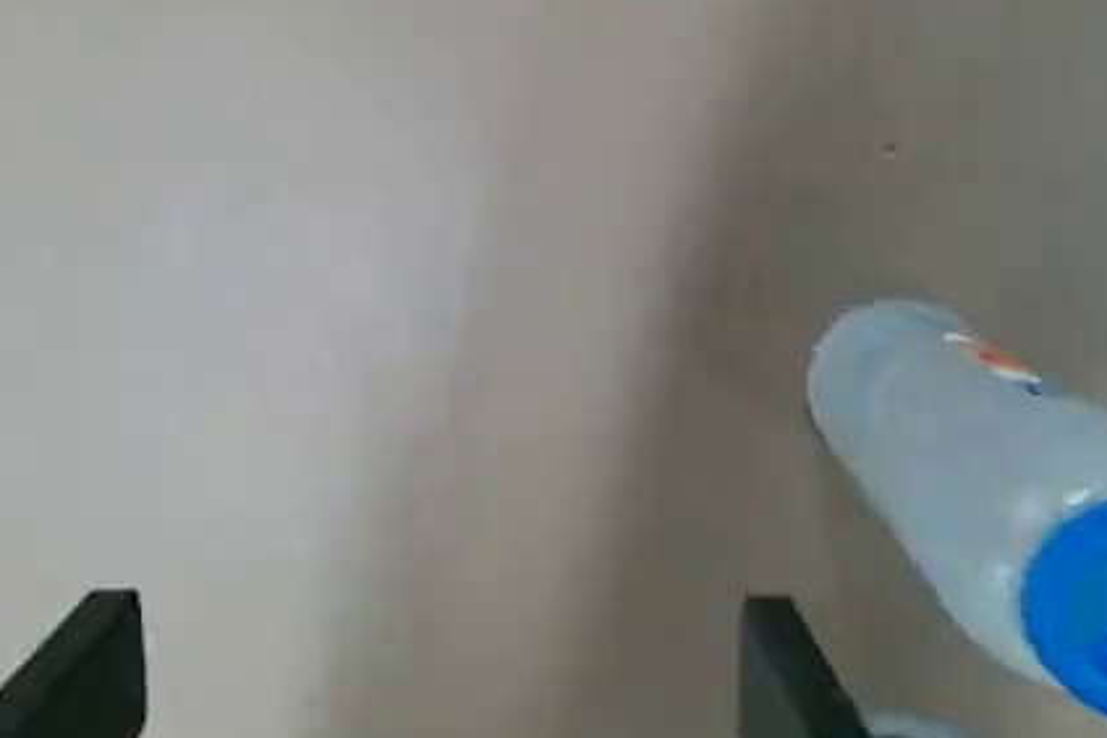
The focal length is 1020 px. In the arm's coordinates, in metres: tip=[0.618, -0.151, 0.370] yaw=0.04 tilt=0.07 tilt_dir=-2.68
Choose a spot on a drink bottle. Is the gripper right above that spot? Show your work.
Drink bottle: pixel (985, 490)
Where the gripper would land: (541, 270)
Error right in the image ≈ 0.150 m
Error up in the image ≈ -0.043 m
Image right, in the arm's axes = (cos(yaw), sin(yaw)) = (cos(0.04), sin(0.04)) = (0.999, 0.040)
Image up, in the arm's axes = (-sin(yaw), cos(yaw)) = (-0.040, 0.999)
Move = error right · image right + error up · image up = 0.150 · (0.999, 0.040) + (-0.043) · (-0.040, 0.999) = (0.152, -0.037) m
Goal = tip + move = (0.618, -0.151) + (0.152, -0.037) = (0.770, -0.188) m
Distance to move = √(0.152² + (-0.037)²) = 0.156 m
Lined up (within 0.02 m)? 0.156 ≥ 0.02, so no
